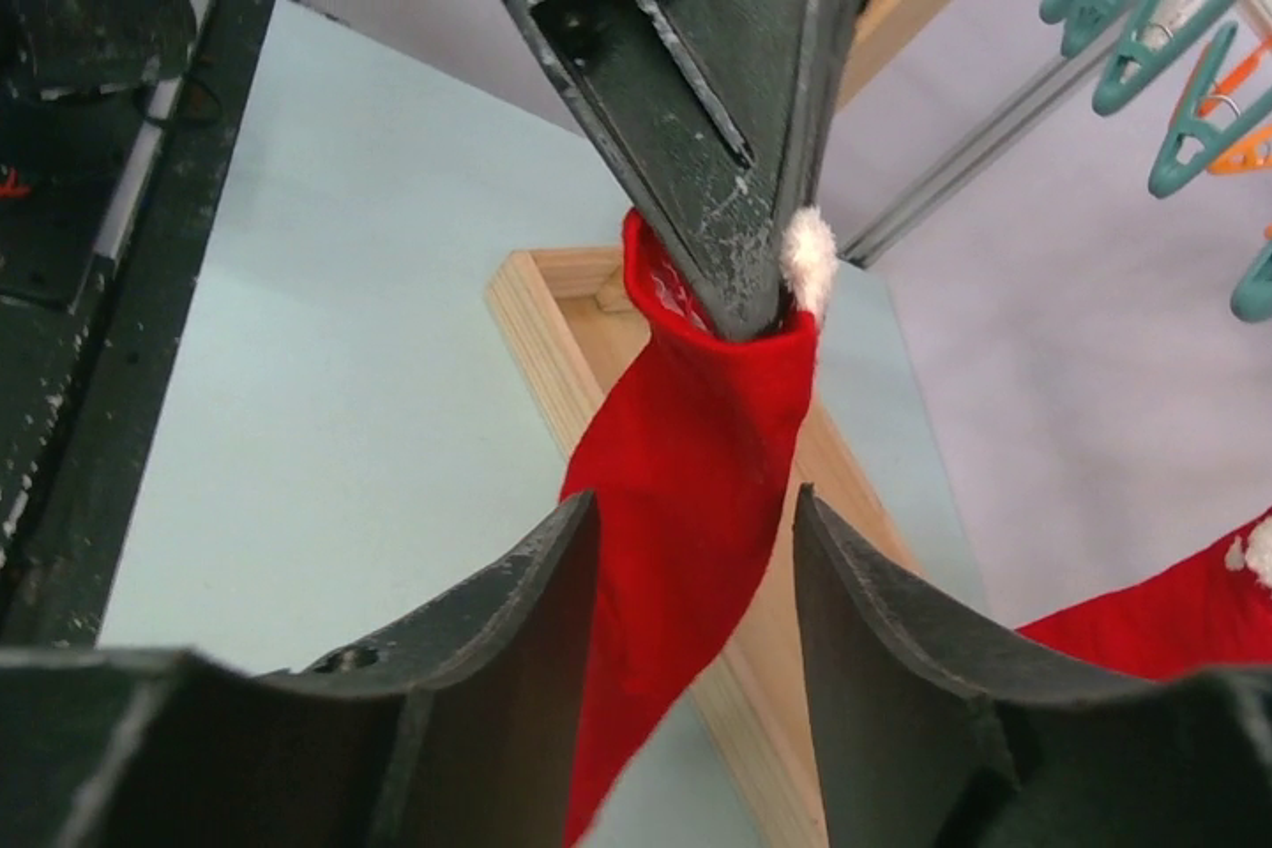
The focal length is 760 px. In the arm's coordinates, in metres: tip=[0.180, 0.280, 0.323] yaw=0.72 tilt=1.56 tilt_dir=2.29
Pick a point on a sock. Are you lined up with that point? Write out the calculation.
Sock: at (682, 458)
Going straight down, the gripper lands at: (691, 512)
Gap right in the picture ≈ -0.005 m
Gap up in the picture ≈ 0.010 m
Picture right, in the arm's axes = (cos(yaw), sin(yaw)) = (cos(0.72), sin(0.72)) = (0.752, 0.659)
Picture up, in the arm's axes = (-sin(yaw), cos(yaw)) = (-0.659, 0.752)
Move = gap right × picture right + gap up × picture up = -0.005 × (0.752, 0.659) + 0.010 × (-0.659, 0.752) = (-0.010, 0.004) m
Target = tip + move = (0.180, 0.280) + (-0.010, 0.004) = (0.170, 0.284) m
Distance to move = √((-0.010)² + 0.004²) = 0.011 m
Lined up (within 0.02 m)? 0.011 < 0.02, so yes
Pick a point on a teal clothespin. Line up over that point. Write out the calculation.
Teal clothespin: at (1172, 175)
Going straight down, the gripper lands at: (691, 512)
Gap right in the picture ≈ 0.168 m
Gap up in the picture ≈ 0.172 m
Picture right, in the arm's axes = (cos(yaw), sin(yaw)) = (cos(0.72), sin(0.72)) = (0.752, 0.659)
Picture up, in the arm's axes = (-sin(yaw), cos(yaw)) = (-0.659, 0.752)
Move = gap right × picture right + gap up × picture up = 0.168 × (0.752, 0.659) + 0.172 × (-0.659, 0.752) = (0.013, 0.240) m
Target = tip + move = (0.180, 0.280) + (0.013, 0.240) = (0.193, 0.520) m
Distance to move = √(0.013² + 0.240²) = 0.240 m
Already lined up (within 0.02 m)? 0.240 ≥ 0.02, so no
